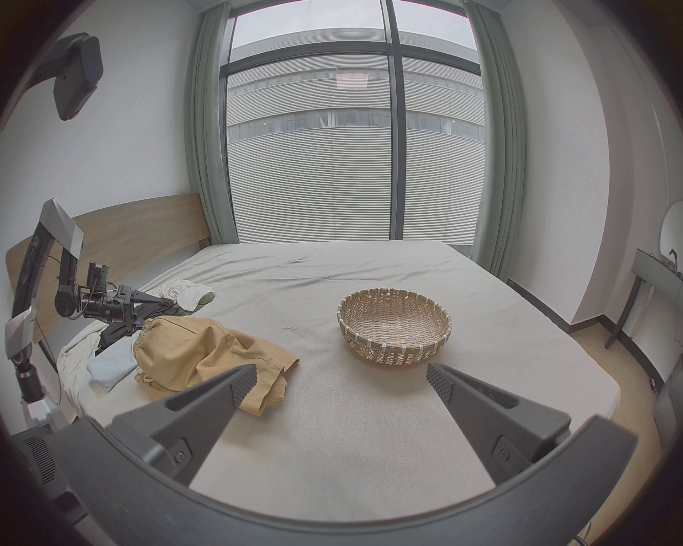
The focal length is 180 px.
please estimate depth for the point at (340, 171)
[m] 1.332 m
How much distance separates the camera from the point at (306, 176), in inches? 53.1 in
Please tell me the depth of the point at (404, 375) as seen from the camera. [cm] 34.1 cm
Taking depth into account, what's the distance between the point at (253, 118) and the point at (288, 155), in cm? 48.4 cm
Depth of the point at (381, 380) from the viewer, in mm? 335 mm
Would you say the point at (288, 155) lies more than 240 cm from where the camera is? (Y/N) N
